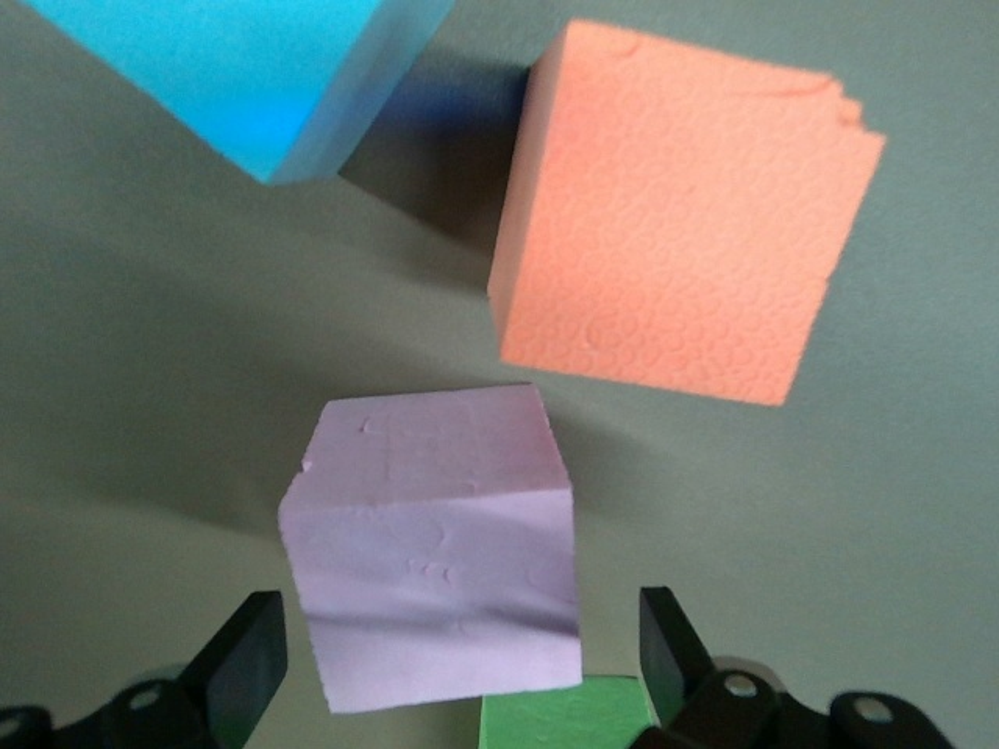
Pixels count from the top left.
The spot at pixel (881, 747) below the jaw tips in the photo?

Yes.

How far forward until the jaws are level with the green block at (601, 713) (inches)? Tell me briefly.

1.6in or so.

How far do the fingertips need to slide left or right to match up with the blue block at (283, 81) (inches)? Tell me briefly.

Looks like 1.0in to the left.

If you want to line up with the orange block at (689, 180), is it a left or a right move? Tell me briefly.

Looks like right.

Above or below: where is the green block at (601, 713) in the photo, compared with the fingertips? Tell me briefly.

The green block at (601, 713) appears below the fingertips in the photo.

